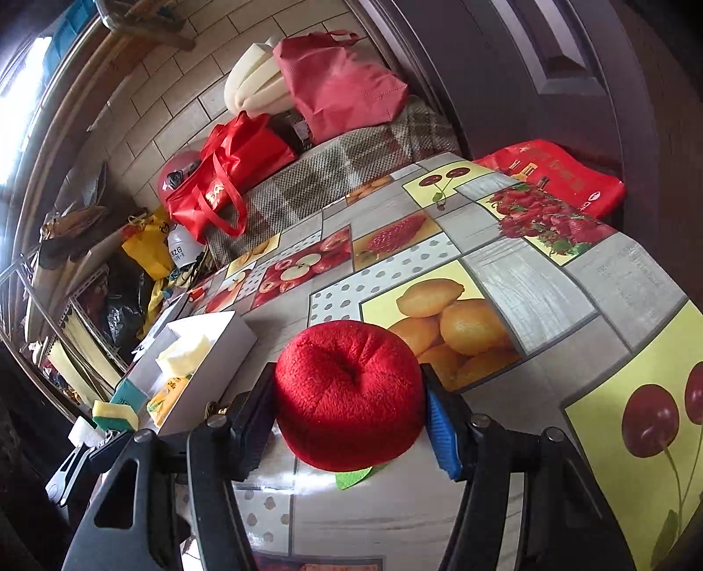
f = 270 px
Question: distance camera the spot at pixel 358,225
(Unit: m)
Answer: about 0.386 m

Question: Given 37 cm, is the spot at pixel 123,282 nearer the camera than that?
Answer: no

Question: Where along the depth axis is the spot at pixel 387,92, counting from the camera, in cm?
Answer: about 44.5 cm

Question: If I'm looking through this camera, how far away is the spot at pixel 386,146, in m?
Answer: about 0.528 m

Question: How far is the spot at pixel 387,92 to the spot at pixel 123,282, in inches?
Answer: about 48.7 in

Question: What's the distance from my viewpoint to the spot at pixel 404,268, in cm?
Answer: about 24.9 cm

